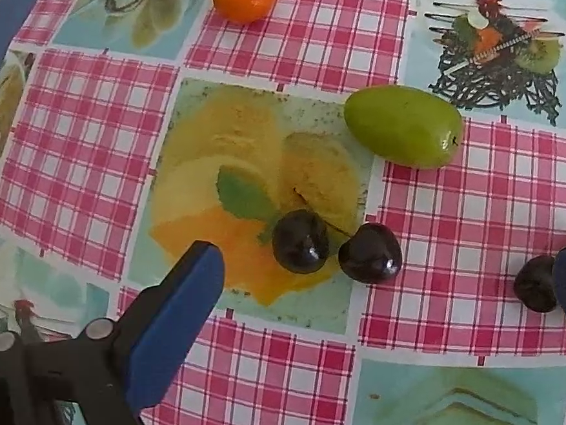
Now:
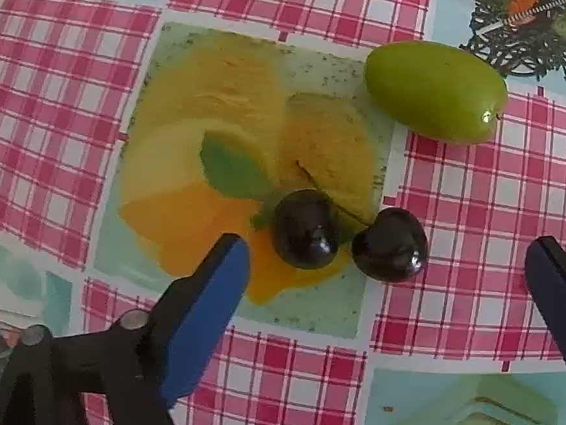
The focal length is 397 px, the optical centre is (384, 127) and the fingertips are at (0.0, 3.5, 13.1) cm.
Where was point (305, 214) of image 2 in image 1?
[298, 229]
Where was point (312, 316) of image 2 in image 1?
[308, 314]
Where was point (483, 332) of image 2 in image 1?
[457, 329]
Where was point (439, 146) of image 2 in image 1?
[413, 171]
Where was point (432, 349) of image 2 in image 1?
[411, 343]
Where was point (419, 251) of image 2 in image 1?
[393, 258]
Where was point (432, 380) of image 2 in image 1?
[413, 371]
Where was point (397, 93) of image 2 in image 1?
[370, 130]
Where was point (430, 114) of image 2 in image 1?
[398, 145]
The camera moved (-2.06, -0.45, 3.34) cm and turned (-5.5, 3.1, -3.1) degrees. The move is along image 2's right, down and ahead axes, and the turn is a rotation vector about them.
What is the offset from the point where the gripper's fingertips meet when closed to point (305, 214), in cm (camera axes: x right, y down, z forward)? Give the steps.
In image 1: (298, 229)
Lens distortion: too large to triangulate
Estimated depth ≈ 12.6 cm
Right of the camera = (x - centre x) × depth / focal length = (305 - 384) × 12.6 / 397 = -2.5 cm
Down from the camera = (y - centre y) × depth / focal length = (214 - 127) × 12.6 / 397 = 2.8 cm
Offset = (right, down, depth) - fingertips = (-2.5, 2.8, 12.6) - (0.0, 3.5, 13.1) = (-2.5, -0.7, -0.5) cm
Between the fingers? maybe
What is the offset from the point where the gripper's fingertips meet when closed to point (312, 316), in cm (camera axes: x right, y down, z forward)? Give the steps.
In image 1: (308, 314)
Lens distortion: large, but it has little effect on this depth
Corrected for the turn = (308, 314) rotated by (5.5, -3.1, 3.1) degrees = (280, 267)
Disparity in y = 267 - 316 = -49 px
Pixels from centre = 267 - 127 = 140 px
Depth = (focal length × move down - pixels from centre × move ahead) / disparity = (397 × (-0.45) - 140 × 3.34) / (-49) = (-178.65 - 467.6) / (-49) = -646.25 / (-49) = 13.2 cm
Right of the camera ≈ -2.6 cm
Down from the camera ≈ 6.9 cm
Offset = (right, down, depth) - fingertips = (-2.6, 6.9, 13.2) - (0.0, 3.5, 13.1) = (-2.6, 3.4, 0.1) cm
Between the fingers? no
